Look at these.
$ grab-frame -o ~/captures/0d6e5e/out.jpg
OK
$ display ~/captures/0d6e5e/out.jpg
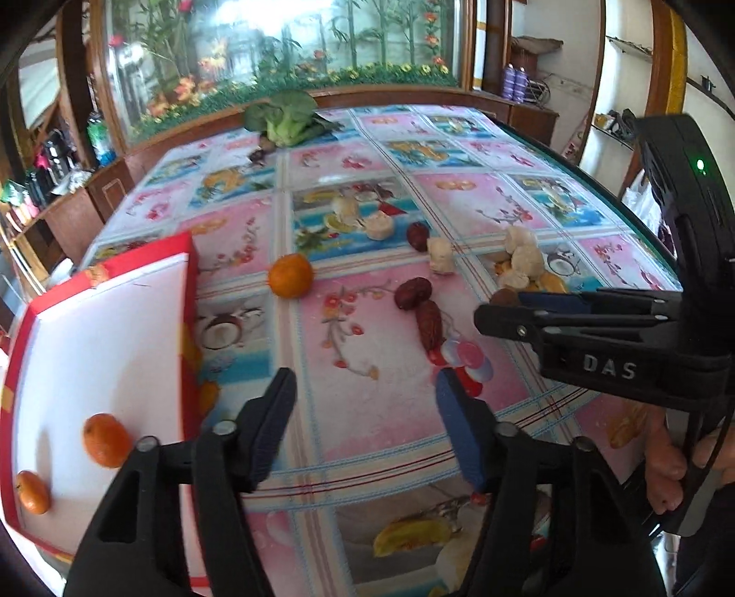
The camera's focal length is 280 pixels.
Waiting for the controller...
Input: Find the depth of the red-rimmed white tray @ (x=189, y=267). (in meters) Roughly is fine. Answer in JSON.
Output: {"estimate_m": 0.18}
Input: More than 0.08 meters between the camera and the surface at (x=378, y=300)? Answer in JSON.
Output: {"estimate": true}
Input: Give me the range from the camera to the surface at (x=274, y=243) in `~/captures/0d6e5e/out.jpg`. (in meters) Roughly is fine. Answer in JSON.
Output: {"estimate_m": 0.23}
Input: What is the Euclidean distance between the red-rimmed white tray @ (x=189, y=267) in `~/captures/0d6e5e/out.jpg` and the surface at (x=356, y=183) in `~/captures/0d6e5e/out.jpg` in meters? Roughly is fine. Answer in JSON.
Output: {"estimate_m": 0.20}
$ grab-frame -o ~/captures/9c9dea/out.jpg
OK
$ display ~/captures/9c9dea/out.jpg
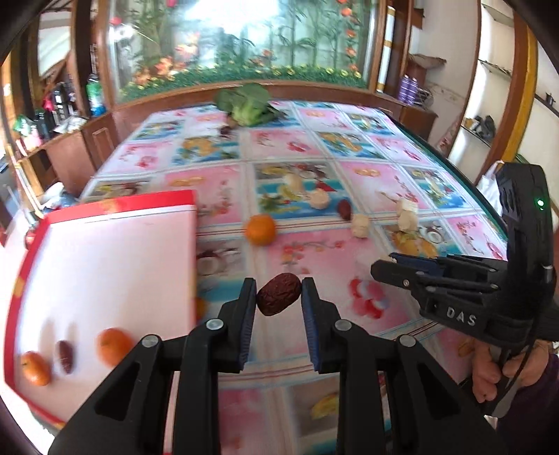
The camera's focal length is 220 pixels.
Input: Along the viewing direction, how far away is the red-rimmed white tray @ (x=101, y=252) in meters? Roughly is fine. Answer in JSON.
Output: {"estimate_m": 0.18}
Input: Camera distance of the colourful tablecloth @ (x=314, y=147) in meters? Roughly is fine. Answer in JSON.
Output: {"estimate_m": 0.37}
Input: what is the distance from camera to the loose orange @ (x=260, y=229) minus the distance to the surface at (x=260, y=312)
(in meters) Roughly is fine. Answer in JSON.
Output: {"estimate_m": 0.03}
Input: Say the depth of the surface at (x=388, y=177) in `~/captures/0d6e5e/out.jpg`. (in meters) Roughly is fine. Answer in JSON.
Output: {"estimate_m": 0.30}
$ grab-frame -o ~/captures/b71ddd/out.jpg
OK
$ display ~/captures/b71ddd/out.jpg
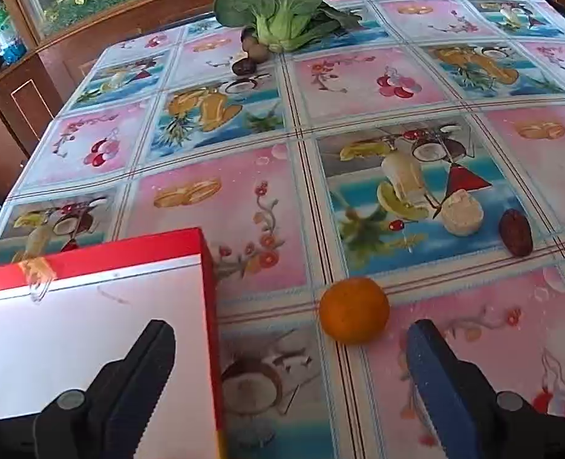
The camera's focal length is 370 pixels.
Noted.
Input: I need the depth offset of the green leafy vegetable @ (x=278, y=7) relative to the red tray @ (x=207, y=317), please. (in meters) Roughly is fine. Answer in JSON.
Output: {"estimate_m": 0.19}
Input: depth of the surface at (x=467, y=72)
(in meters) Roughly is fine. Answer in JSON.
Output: {"estimate_m": 0.30}
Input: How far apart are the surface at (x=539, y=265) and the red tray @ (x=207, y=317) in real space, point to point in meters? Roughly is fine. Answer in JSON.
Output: {"estimate_m": 0.18}
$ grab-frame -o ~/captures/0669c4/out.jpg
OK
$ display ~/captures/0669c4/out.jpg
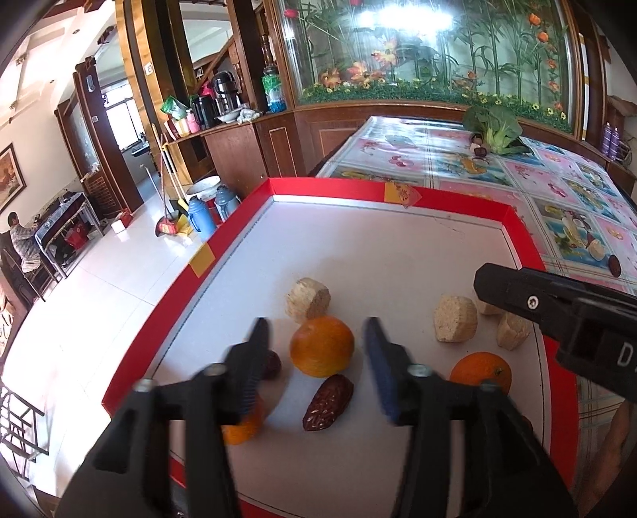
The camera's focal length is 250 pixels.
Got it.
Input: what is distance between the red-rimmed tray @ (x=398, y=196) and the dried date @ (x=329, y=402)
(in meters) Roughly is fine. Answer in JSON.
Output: {"estimate_m": 0.18}
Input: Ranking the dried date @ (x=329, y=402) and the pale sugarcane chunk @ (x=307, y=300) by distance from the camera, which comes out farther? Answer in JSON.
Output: {"estimate": "pale sugarcane chunk"}
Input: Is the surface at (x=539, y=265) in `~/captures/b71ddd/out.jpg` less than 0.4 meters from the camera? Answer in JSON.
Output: {"estimate": true}
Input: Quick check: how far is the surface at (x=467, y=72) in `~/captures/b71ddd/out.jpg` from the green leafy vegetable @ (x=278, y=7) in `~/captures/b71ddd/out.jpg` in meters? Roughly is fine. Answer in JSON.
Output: {"estimate_m": 0.21}
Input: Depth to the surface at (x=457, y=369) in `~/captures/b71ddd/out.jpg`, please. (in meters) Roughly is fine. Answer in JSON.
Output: {"estimate_m": 0.08}
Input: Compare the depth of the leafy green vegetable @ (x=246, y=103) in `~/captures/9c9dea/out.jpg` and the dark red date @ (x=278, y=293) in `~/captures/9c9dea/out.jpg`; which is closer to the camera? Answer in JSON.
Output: {"estimate": "dark red date"}
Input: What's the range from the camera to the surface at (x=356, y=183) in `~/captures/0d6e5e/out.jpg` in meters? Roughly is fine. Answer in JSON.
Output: {"estimate_m": 0.29}
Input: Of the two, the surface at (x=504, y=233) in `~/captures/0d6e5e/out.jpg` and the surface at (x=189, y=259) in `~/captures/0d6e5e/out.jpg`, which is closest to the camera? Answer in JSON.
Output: {"estimate": "surface at (x=189, y=259) in `~/captures/0d6e5e/out.jpg`"}
